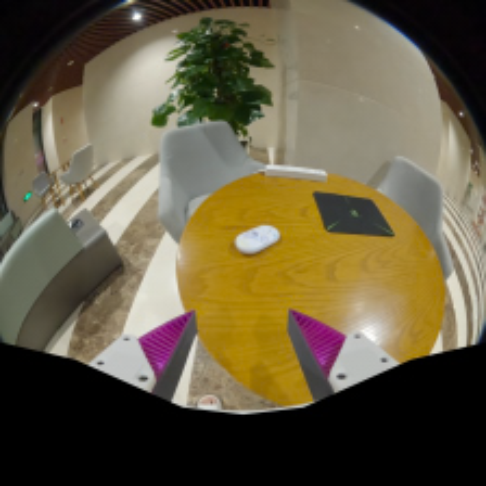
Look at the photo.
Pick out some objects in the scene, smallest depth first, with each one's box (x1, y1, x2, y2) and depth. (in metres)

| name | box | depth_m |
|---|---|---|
| white computer mouse | [234, 226, 280, 254] | 0.402 |
| black mouse pad | [312, 193, 395, 236] | 0.502 |
| white rectangular box | [265, 165, 328, 182] | 0.659 |
| gray armchair | [158, 122, 265, 241] | 1.096 |

